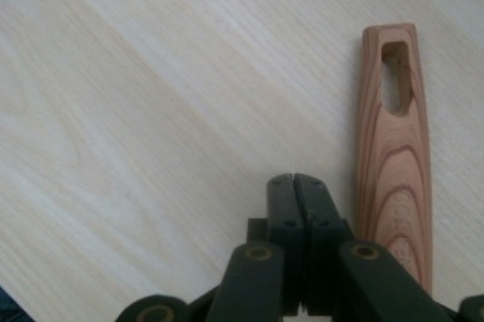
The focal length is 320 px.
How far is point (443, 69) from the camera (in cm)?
11.2
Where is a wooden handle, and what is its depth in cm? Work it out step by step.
Pixel: (394, 214)
Endpoints: (358, 158), (428, 158)
Span in the image = 428 - 358 = 70 px
True span ≈ 2.2 cm
Depth = focal length · true span / span in the image = 320 · 2.2 / 70 = 10.1 cm
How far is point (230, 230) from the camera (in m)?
0.12
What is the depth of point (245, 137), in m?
0.12
